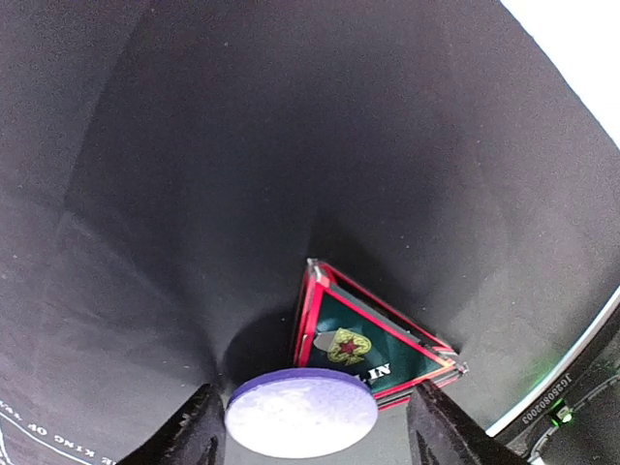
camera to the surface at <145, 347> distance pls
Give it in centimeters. roughly 8.7 centimeters
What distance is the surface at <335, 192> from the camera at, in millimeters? roughly 73 millimeters
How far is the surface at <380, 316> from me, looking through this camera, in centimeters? roughly 8.1 centimeters
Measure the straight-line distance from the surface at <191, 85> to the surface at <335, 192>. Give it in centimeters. roughly 3.9 centimeters
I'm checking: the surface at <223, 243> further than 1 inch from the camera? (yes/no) yes
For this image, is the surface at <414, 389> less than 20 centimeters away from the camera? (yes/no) yes
